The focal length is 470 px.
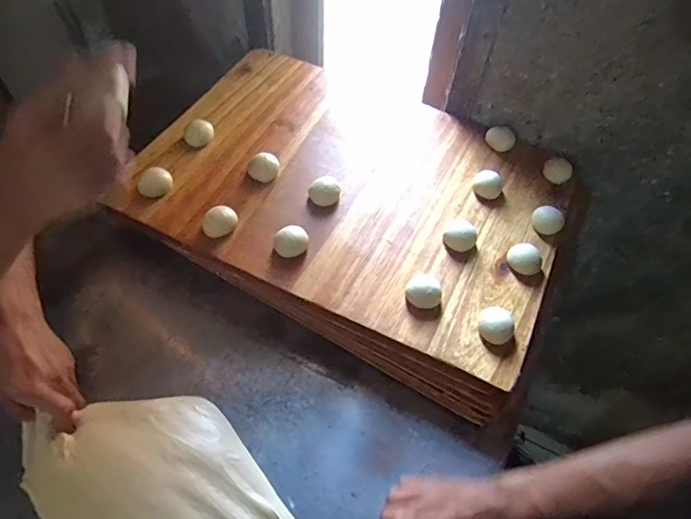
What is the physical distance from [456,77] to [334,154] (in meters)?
0.243

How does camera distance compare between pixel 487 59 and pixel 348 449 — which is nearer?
pixel 348 449

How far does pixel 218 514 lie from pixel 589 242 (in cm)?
78.4

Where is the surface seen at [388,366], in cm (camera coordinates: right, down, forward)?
(5.4, 13.4, 58.2)

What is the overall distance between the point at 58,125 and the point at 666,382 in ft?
4.043

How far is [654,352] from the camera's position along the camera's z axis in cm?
100.1

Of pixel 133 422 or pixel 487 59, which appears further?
pixel 487 59

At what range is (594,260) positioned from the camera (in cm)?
91.5

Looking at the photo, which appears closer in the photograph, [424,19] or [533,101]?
[533,101]

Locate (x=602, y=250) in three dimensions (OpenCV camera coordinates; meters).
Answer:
(0.497, -0.016, 0.890)

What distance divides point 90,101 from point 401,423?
18.20 inches

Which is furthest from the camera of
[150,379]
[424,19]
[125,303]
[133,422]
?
[424,19]

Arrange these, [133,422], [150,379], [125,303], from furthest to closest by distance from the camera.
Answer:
[125,303]
[150,379]
[133,422]

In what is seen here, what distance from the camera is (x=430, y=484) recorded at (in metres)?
0.496

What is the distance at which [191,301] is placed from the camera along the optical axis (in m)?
0.660

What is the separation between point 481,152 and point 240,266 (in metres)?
0.418

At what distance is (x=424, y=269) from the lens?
2.014 feet

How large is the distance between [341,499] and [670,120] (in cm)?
68.0

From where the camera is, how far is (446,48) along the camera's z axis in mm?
793

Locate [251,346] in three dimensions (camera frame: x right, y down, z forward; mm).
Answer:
(-122, 115, 619)

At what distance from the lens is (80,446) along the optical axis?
50.2cm

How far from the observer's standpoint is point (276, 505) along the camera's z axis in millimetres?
500

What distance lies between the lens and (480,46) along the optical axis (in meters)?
0.725
